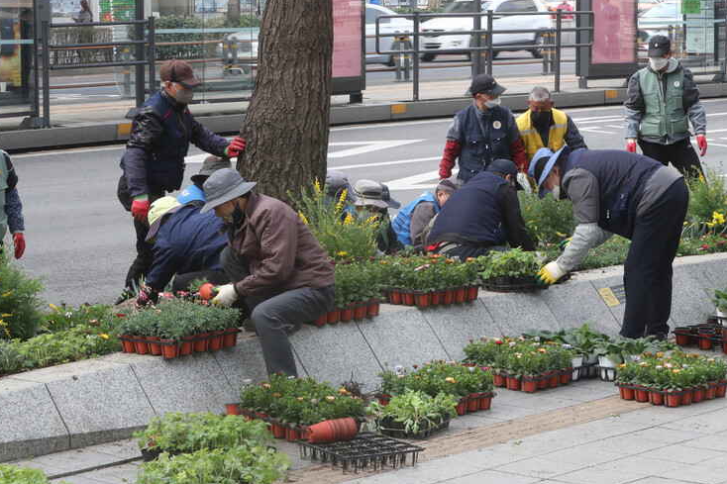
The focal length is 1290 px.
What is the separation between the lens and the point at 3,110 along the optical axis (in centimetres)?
1869

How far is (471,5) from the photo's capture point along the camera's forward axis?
3797cm

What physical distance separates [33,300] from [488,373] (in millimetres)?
2579

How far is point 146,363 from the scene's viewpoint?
6.68 meters

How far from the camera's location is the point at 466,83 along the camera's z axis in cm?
2775

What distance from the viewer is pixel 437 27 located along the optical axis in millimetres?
35328

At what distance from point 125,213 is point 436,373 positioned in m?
7.36

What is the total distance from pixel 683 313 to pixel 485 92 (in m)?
2.30

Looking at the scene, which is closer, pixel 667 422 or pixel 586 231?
pixel 667 422

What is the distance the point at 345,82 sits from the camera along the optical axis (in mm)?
22395

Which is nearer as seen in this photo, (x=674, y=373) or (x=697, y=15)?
(x=674, y=373)

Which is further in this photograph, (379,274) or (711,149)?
(711,149)

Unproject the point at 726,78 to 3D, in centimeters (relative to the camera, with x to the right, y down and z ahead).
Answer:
(765, -345, 2737)

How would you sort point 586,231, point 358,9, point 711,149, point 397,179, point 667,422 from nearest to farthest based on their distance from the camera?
point 667,422, point 586,231, point 397,179, point 711,149, point 358,9

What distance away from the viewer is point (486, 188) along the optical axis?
9.03 metres

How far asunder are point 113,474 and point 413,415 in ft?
5.05

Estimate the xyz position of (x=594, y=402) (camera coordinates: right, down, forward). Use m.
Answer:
(1.29, 0.90, 7.27)

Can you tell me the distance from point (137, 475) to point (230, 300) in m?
1.78

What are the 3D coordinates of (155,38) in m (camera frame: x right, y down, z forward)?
(-3.30, -3.23, 20.25)

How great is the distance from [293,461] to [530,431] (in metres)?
1.29

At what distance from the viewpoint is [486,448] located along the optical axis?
20.7 ft

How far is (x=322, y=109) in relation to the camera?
349 inches

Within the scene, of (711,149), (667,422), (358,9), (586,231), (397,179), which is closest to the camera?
(667,422)
